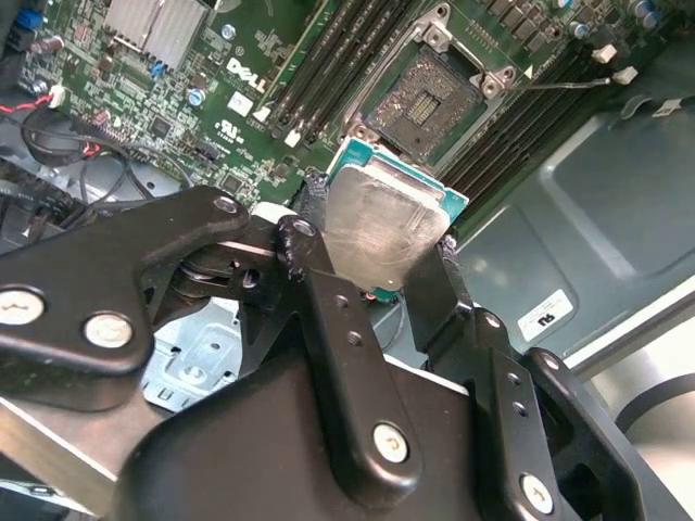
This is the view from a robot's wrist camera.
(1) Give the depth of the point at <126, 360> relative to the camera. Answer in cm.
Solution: 5.8 cm.
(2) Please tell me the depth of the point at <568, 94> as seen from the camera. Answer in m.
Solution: 0.268 m.
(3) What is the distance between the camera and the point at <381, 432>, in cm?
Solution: 6.3 cm.
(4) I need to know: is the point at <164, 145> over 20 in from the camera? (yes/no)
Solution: No.
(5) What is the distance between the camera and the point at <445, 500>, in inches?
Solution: 2.6 in.
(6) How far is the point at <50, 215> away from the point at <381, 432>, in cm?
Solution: 25.6 cm.
